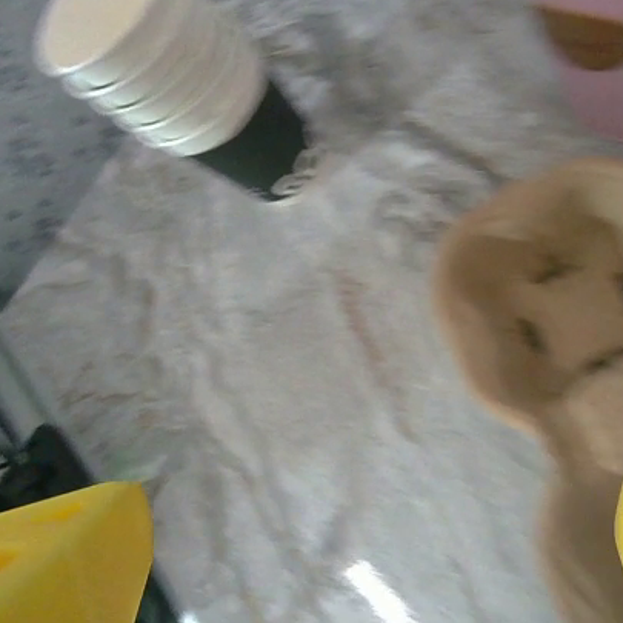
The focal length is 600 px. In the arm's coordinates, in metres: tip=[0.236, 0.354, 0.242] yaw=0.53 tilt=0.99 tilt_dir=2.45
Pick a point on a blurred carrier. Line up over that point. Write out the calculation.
Blurred carrier: at (606, 333)
Spot straight below the gripper: (576, 540)
Error right in the image ≈ 0.020 m
Error up in the image ≈ 0.085 m
Image right, in the arm's axes = (cos(yaw), sin(yaw)) = (cos(0.53), sin(0.53)) = (0.863, 0.506)
Image up, in the arm's axes = (-sin(yaw), cos(yaw)) = (-0.506, 0.863)
Move = error right × image right + error up × image up = 0.020 × (0.863, 0.506) + 0.085 × (-0.506, 0.863) = (-0.026, 0.083) m
Goal = tip + move = (0.236, 0.354) + (-0.026, 0.083) = (0.210, 0.437) m
Distance to move = √((-0.026)² + 0.083²) = 0.087 m
Already lined up (within 0.02 m)? 0.087 ≥ 0.02, so no
